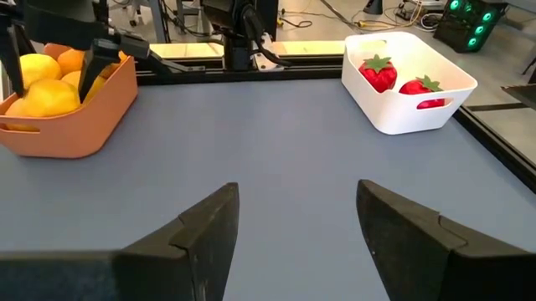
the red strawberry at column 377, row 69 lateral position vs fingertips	Right: 168mm
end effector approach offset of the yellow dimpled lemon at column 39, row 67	275mm
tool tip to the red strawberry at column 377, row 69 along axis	364mm
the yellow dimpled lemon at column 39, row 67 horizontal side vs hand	Left
